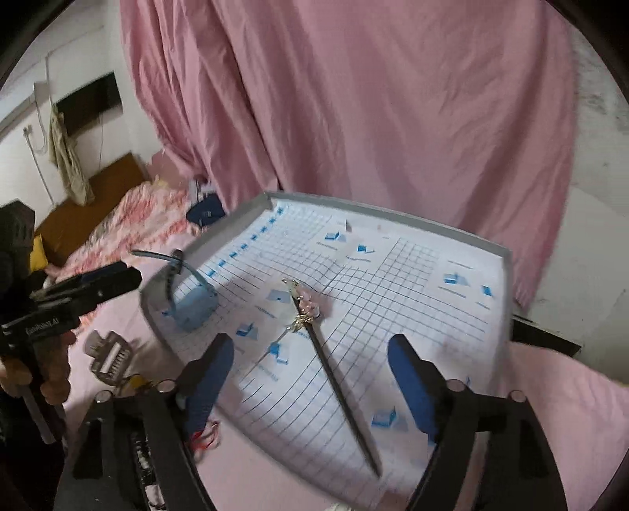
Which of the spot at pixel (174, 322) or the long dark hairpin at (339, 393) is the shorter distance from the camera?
long dark hairpin at (339, 393)
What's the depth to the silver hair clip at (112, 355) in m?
0.208
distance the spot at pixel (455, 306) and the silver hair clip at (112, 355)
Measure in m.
0.381
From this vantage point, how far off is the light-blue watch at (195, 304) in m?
0.233
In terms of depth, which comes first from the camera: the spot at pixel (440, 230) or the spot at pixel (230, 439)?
spot at pixel (230, 439)
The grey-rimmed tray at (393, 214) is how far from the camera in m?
0.261
